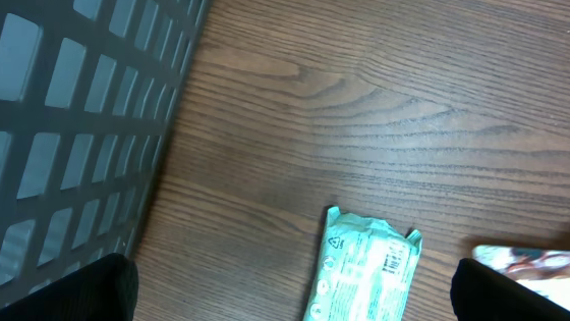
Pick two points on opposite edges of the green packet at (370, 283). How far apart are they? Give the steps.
Real size ≈ 7.1 cm
Opposite edges: (318, 272), (407, 292)
Apparent size = √((407 − 318)² + (292 − 272)²) = 91 px
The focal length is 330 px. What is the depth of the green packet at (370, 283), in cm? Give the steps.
Depth = focal length × real size / apparent size = 330 × 7.1 / 91 = 25.7 cm
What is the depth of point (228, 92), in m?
0.29
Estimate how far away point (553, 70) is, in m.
0.27
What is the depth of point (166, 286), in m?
0.30
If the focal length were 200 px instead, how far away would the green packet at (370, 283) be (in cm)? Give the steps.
Depth = focal length × real size / apparent size = 200 × 7.1 / 91 = 15.6 cm
